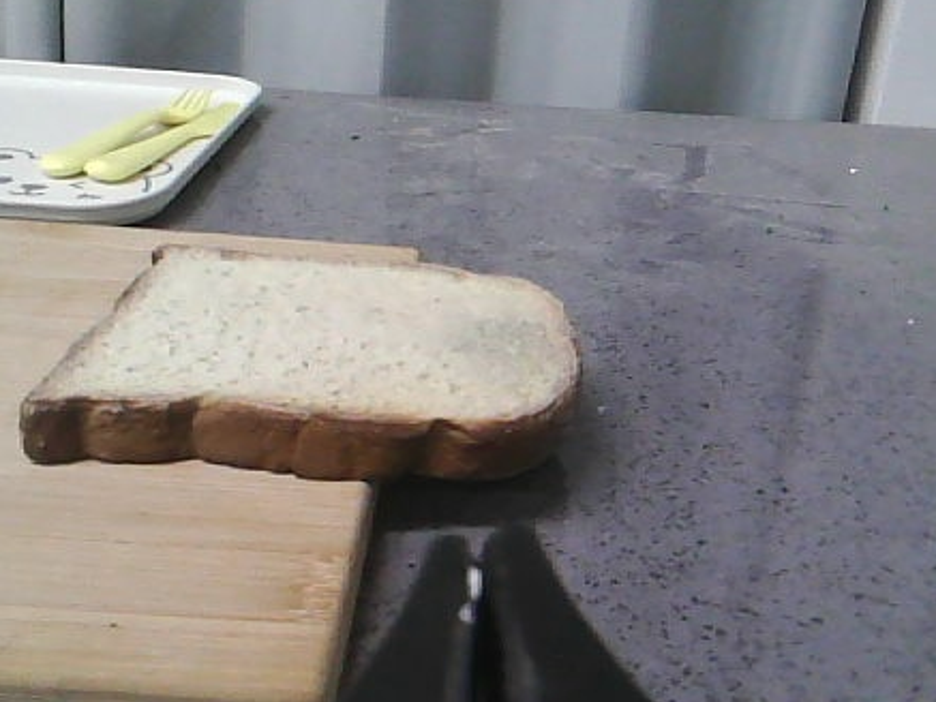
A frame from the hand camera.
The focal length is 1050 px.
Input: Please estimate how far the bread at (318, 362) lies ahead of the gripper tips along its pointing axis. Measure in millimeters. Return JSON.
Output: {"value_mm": 165}
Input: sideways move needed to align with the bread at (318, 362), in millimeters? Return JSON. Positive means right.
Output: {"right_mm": -46}
